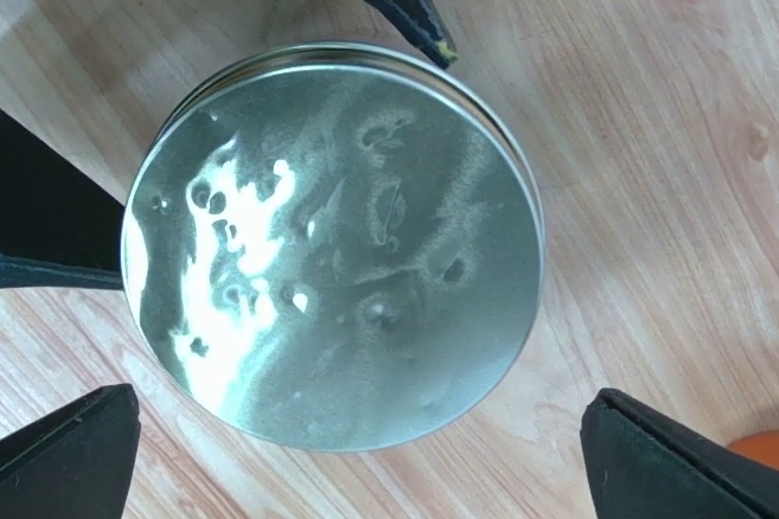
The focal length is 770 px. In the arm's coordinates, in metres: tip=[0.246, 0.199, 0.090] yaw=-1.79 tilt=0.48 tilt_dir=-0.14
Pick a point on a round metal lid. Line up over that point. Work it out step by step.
Round metal lid: pixel (333, 256)
Spot straight below the gripper: (355, 392)
Gap right in the image ≈ -0.003 m
Gap up in the image ≈ 0.029 m
Image right, in the arm's axes = (cos(yaw), sin(yaw)) = (cos(-1.79), sin(-1.79)) = (-0.217, -0.976)
Image up, in the arm's axes = (-sin(yaw), cos(yaw)) = (0.976, -0.217)
Move = gap right * image right + gap up * image up = -0.003 * (-0.217, -0.976) + 0.029 * (0.976, -0.217) = (0.029, -0.003) m
New position = tip + move = (0.246, 0.199) + (0.029, -0.003) = (0.275, 0.196) m
Length of the move = sqrt(0.029^2 + (-0.003)^2) = 0.029 m
Lined up to begin with (within 0.02 m)? 0.029 >= 0.02, so no
